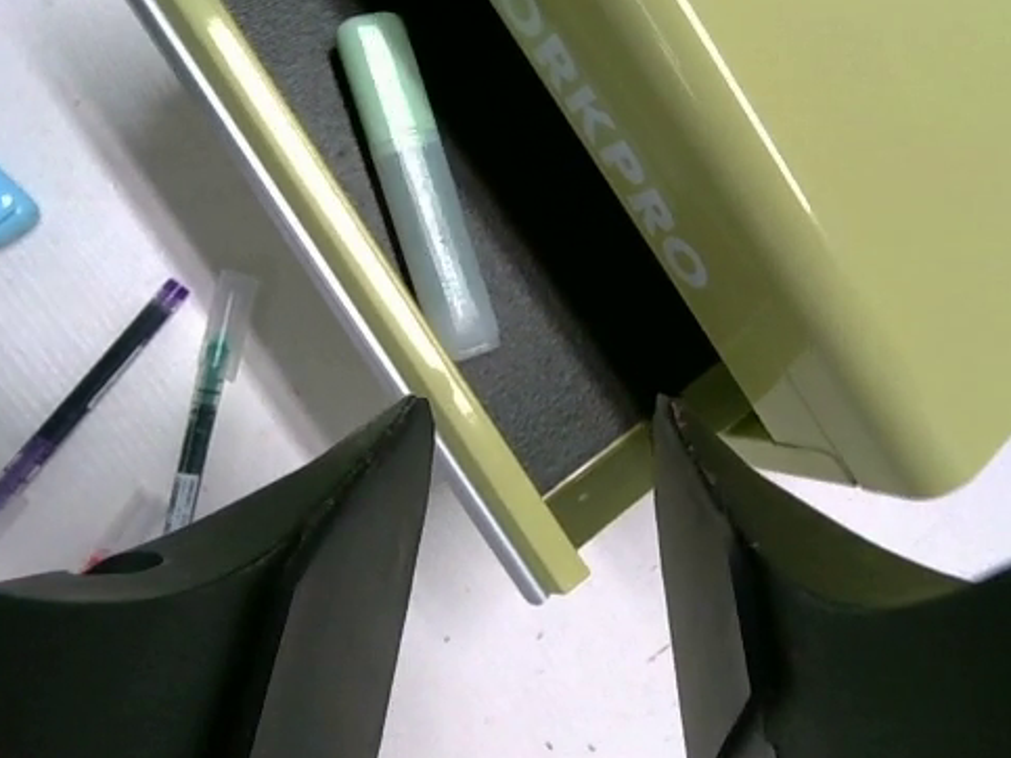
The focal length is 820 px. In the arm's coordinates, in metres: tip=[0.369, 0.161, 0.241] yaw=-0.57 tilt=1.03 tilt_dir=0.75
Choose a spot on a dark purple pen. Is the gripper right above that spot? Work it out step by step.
Dark purple pen: pixel (137, 336)
Going straight down, the gripper lands at: (364, 409)
Offset right in the picture ~ -0.091 m
Offset up in the picture ~ 0.029 m
Picture right, in the arm's axes = (cos(yaw), sin(yaw)) = (cos(-0.57), sin(-0.57)) = (0.842, -0.540)
Picture up, in the arm's axes = (-sin(yaw), cos(yaw)) = (0.540, 0.842)
Move = offset right * picture right + offset up * picture up = -0.091 * (0.842, -0.540) + 0.029 * (0.540, 0.842) = (-0.061, 0.074) m
Target = tip + move = (0.369, 0.161) + (-0.061, 0.074) = (0.308, 0.235) m
Distance to move = sqrt((-0.061)**2 + 0.074**2) = 0.096 m
Lined up (within 0.02 m)? 0.096 >= 0.02, so no
